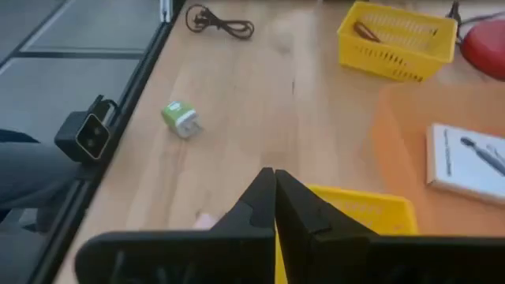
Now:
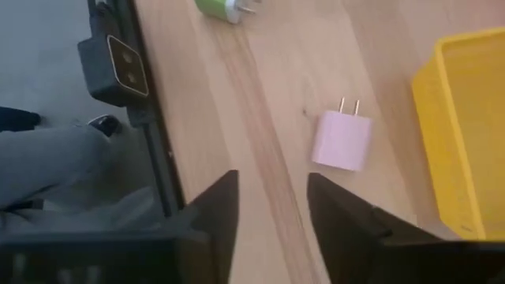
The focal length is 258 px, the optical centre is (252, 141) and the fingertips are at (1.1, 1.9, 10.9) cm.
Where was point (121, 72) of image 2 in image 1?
[83, 136]
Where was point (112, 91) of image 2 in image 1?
[69, 143]
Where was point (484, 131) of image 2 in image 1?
out of view
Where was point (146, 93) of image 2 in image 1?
[96, 157]
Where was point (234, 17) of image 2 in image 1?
[183, 133]
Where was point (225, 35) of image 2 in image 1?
[173, 144]
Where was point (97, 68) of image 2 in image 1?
[70, 126]
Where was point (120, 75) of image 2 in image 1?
[80, 136]
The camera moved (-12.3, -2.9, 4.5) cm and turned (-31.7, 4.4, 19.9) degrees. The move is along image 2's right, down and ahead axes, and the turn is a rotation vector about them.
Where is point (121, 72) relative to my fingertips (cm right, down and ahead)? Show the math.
Match in image 1: (83, 136)
Lens distortion: small
Corrected for the turn = (83, 136) rotated by (31.7, -4.4, -19.9) degrees = (15, 53)
Parallax in x = 15 − 121 = -106 px
Pixels from centre = 15 − 252 = -237 px
Depth = (focal length × move right − pixels from centre × move ahead) / parallax = (258 × (-12.3) − (-237) × 4.5) / (-106) = (-3173.4 − (-1066.5)) / (-106) = -2106.9 / (-106) = 19.9 cm
Right of the camera = (x − centre x) × depth / focal length = (121 − 252) × 19.9 / 258 = -10.1 cm
Down from the camera = (y − centre y) × depth / focal length = (72 − 141) × 19.9 / 258 = -5.3 cm
From the fingertips = (right, down, depth) − fingertips = (-10.1, -5.3, 19.9) − (1.1, 1.9, 10.9) = (-11.2, -7.2, 9.0) cm
Is that point where the fingertips would close? no
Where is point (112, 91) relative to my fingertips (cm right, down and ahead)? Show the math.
Match in image 1: (69, 143)
Lens distortion: small
Corrected for the turn = (69, 143) rotated by (31.7, -4.4, -19.9) degrees = (6, 66)
Parallax in x = 6 − 112 = -106 px
Pixels from centre = 6 − 252 = -246 px
Depth = (focal length × move right − pixels from centre × move ahead) / parallax = (258 × (-12.3) − (-246) × 4.5) / (-106) = (-3173.4 − (-1107)) / (-106) = -2066.4 / (-106) = 19.5 cm
Right of the camera = (x − centre x) × depth / focal length = (112 − 252) × 19.5 / 258 = -10.6 cm
Down from the camera = (y − centre y) × depth / focal length = (91 − 141) × 19.5 / 258 = -3.8 cm
From the fingertips = (right, down, depth) − fingertips = (-10.6, -3.8, 19.5) − (1.1, 1.9, 10.9) = (-11.7, -5.7, 8.6) cm
Is that point where the fingertips would close? no
